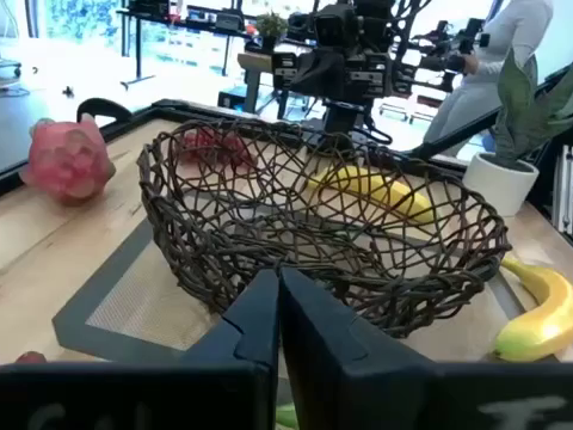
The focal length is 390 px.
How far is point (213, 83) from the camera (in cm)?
334.7
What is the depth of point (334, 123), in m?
0.722
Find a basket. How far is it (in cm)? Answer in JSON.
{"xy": [254, 208], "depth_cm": 49.9}
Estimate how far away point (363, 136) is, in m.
0.753
